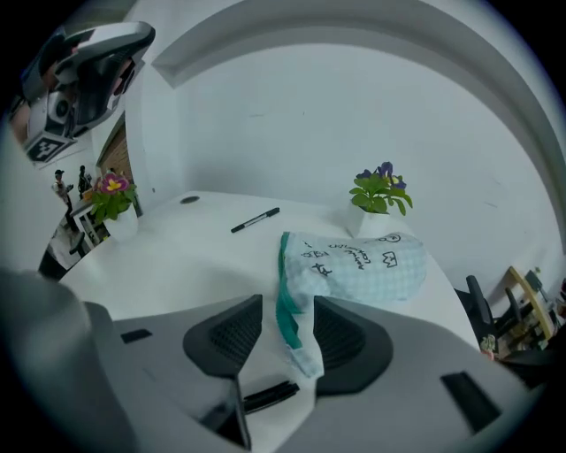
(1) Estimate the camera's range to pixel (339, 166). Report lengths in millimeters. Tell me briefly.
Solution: The depth is 413 mm.
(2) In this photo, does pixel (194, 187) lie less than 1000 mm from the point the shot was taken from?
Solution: yes
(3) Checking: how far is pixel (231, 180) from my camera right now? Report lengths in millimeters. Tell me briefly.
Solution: Depth: 581 mm.
